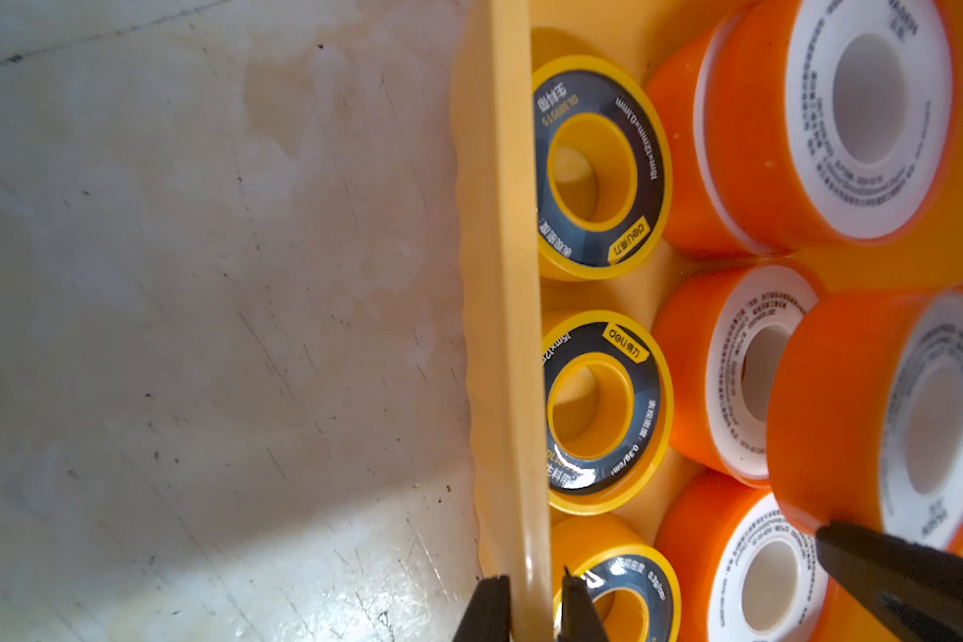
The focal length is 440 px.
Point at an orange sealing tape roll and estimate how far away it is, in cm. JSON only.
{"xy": [836, 415], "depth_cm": 10.9}
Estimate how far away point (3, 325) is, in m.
0.085
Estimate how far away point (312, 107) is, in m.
0.104
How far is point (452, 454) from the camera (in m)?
0.127
